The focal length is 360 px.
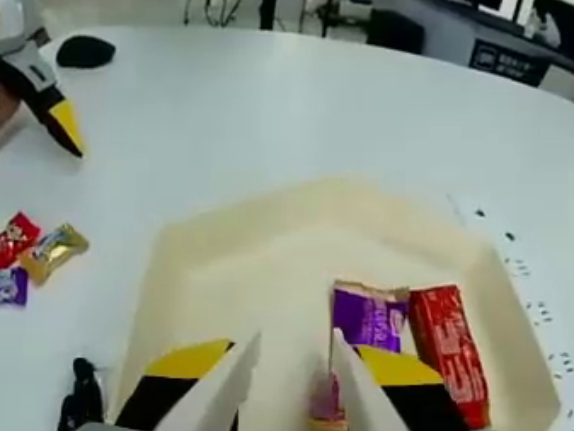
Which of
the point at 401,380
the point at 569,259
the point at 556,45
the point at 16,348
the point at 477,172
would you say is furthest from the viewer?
the point at 556,45

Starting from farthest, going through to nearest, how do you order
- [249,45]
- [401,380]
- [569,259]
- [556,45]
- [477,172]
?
[556,45]
[249,45]
[477,172]
[569,259]
[401,380]

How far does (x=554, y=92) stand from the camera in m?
1.778

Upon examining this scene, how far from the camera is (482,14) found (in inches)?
82.52

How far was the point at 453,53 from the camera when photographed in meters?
1.925

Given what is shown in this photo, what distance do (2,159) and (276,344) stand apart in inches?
11.19

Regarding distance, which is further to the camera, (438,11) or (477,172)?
(438,11)

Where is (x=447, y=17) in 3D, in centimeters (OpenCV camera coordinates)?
(107.6, -129.4, 196.4)

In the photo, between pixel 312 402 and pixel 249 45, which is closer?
pixel 312 402

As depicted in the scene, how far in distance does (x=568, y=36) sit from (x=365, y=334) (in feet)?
10.160

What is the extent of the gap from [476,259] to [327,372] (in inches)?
4.63

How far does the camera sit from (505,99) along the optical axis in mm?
551

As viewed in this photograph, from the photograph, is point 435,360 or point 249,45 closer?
point 435,360

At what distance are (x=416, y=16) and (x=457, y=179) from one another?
2.695 meters

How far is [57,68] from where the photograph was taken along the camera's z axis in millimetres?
399

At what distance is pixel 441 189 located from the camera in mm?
299

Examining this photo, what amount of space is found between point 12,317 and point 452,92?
1.987ft

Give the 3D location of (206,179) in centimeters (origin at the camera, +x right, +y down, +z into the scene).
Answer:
(-6.0, -2.6, 26.6)

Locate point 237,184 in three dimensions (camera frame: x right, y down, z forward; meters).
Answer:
(-0.037, -0.023, 0.268)

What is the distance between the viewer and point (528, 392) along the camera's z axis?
0.136 m

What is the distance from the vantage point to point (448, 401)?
0.071 metres

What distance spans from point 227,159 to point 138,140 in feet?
0.277

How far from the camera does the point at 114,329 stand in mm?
166
